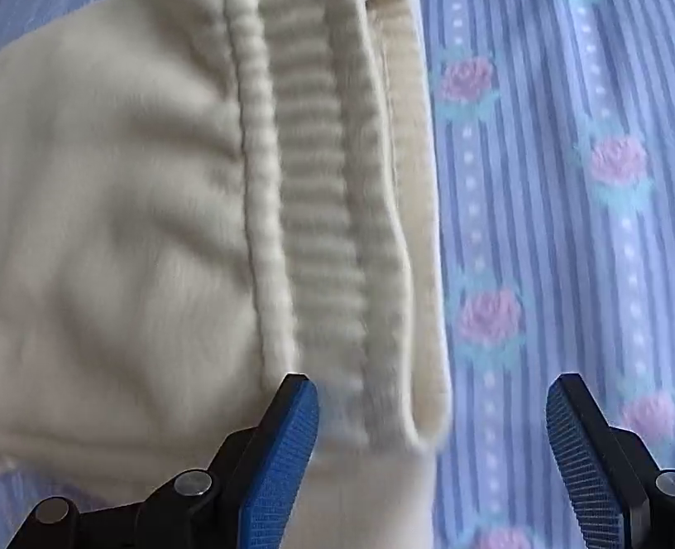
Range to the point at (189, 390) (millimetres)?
142 mm
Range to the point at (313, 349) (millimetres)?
134 mm
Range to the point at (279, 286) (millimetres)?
135 mm
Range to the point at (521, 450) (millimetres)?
142 mm
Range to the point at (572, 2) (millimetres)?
150 mm
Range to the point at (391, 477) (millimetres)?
133 mm
